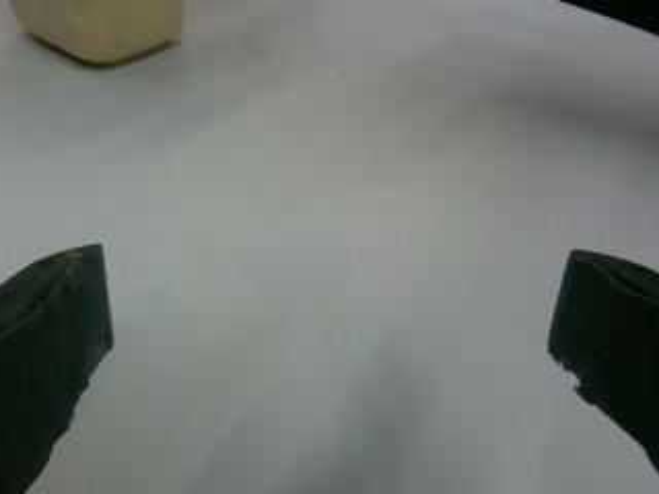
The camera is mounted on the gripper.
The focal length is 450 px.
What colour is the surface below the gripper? The surface is a pale greyish white.
Figure out whether the surface at <443, 420> or the spot at <103, 25> is nearer the camera. The surface at <443, 420>
Work out whether the surface at <614, 227> or the surface at <110, 272> is the more distant one. The surface at <614, 227>
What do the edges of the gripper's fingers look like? The edges look rough and chipped, with small ragged bits.
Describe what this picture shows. Two gripper fingers are spread apart over a mostly bare surface, with part of a rounded object visible at the top left.
